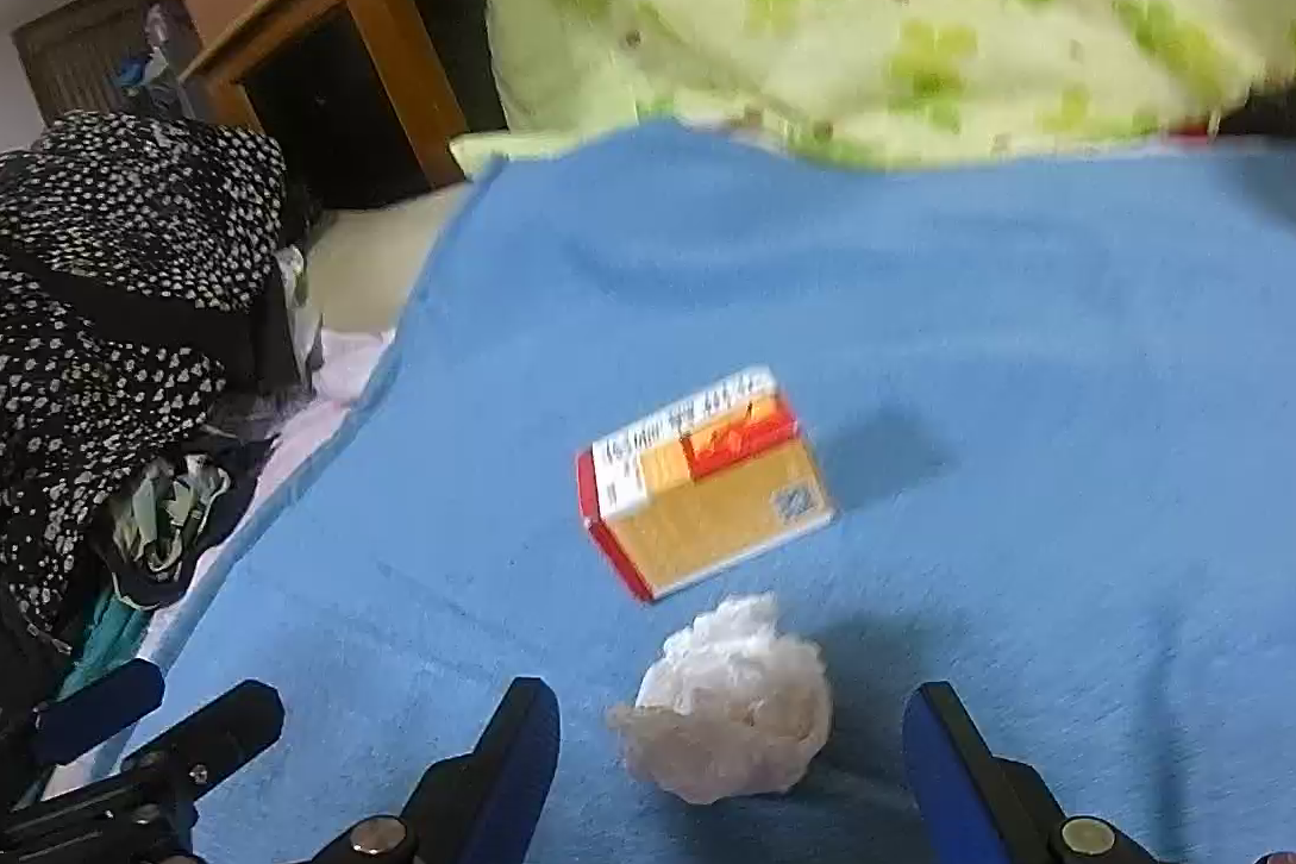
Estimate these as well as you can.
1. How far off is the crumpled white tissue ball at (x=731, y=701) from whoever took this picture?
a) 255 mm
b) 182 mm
b)
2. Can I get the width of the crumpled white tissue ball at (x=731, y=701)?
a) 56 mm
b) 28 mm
a)
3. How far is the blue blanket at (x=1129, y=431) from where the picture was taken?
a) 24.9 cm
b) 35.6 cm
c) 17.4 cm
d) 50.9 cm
a)
